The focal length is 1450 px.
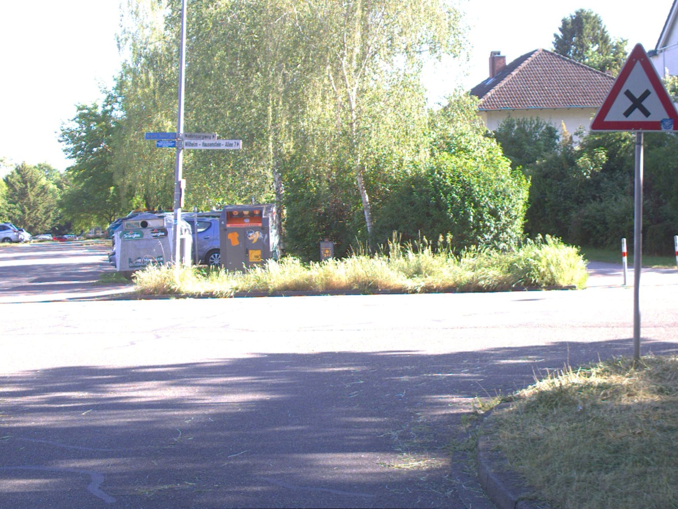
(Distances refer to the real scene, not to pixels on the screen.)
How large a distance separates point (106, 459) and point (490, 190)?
82.7 ft

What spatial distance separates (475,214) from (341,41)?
5.10 m

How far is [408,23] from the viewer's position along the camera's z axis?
3443cm

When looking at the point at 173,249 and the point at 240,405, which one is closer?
the point at 240,405

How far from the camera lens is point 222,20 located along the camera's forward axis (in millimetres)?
38240

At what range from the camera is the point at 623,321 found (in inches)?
758

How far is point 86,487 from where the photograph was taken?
28.3 ft

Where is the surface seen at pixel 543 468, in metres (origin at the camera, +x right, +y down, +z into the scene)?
(1.16, 1.20, 8.23)

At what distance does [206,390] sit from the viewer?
1315 centimetres

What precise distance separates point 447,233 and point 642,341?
17685 mm

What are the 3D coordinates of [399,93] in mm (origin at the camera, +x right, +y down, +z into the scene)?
(1462, -3824, 34810)

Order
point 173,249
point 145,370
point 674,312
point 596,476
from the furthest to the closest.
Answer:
point 173,249 → point 674,312 → point 145,370 → point 596,476

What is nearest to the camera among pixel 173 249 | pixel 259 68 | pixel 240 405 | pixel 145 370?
pixel 240 405

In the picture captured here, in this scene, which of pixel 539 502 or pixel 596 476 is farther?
pixel 596 476

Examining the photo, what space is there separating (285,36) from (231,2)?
5171mm

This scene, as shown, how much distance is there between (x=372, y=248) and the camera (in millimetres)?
37212

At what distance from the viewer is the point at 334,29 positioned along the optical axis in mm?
35515

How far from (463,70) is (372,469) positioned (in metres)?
30.8

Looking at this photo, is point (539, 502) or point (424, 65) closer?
point (539, 502)

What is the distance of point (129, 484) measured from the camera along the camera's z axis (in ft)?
28.5

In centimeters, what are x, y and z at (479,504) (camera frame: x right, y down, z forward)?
(77, 136, 793)

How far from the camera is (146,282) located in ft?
114

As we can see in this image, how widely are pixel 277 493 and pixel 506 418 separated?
291cm
